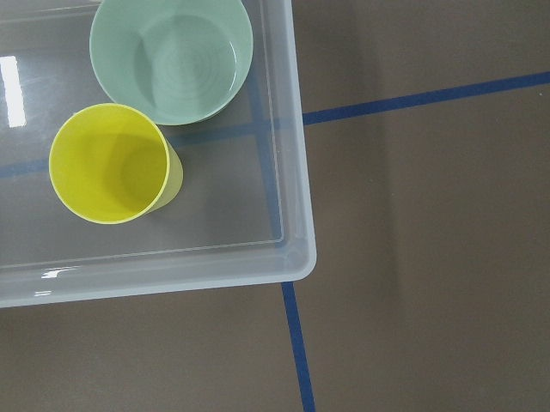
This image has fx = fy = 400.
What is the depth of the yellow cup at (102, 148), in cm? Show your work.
True size ≈ 8.7 cm
Endpoints: (82, 111), (139, 215)
Apparent size = sqrt((139 - 82)^2 + (215 - 111)^2) = 119 px
Depth = focal length * true size / apparent size = 400 * 8.7 / 119 = 29.2 cm
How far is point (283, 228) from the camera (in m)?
0.334
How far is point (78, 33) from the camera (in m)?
0.334
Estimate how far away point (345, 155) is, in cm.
33.6
